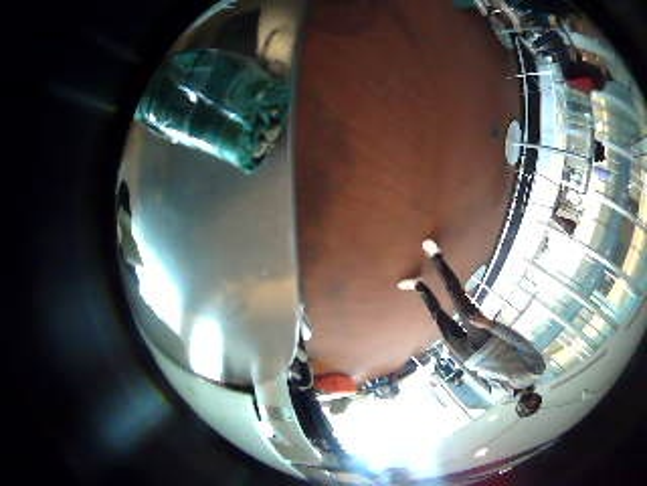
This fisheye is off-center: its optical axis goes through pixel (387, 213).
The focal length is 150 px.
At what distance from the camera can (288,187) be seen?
0.073 metres

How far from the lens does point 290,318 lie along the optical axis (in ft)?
0.313
